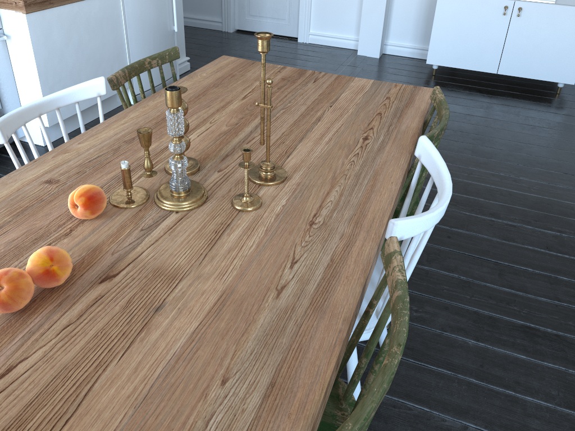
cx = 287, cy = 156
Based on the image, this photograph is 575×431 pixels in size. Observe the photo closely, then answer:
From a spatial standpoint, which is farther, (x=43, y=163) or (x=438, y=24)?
(x=438, y=24)

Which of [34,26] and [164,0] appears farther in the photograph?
[164,0]

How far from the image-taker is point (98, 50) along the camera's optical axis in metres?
3.21

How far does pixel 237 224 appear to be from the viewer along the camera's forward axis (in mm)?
1213

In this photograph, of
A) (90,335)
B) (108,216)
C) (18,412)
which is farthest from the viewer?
(108,216)

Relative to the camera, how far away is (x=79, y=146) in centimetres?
153

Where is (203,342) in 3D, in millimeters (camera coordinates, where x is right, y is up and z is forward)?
(-152, -335, 893)

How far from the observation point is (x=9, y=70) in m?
2.83

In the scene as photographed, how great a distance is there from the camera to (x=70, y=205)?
118 centimetres

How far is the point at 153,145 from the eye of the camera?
1.56 meters

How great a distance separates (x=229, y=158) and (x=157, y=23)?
2531 mm

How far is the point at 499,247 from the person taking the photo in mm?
2322

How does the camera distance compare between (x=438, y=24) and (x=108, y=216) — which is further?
(x=438, y=24)

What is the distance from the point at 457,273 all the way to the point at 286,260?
132 cm

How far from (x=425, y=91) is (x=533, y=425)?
4.10 ft

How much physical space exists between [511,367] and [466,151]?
66.6 inches

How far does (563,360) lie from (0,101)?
3006mm

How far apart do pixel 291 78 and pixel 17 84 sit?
174cm

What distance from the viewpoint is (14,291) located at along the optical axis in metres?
0.90

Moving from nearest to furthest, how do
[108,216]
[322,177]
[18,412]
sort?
[18,412], [108,216], [322,177]

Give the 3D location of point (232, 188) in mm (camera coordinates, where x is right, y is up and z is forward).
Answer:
(-152, -87, 1359)

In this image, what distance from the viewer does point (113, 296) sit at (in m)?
0.99

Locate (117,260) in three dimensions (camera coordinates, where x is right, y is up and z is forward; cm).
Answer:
(-37, -23, 108)
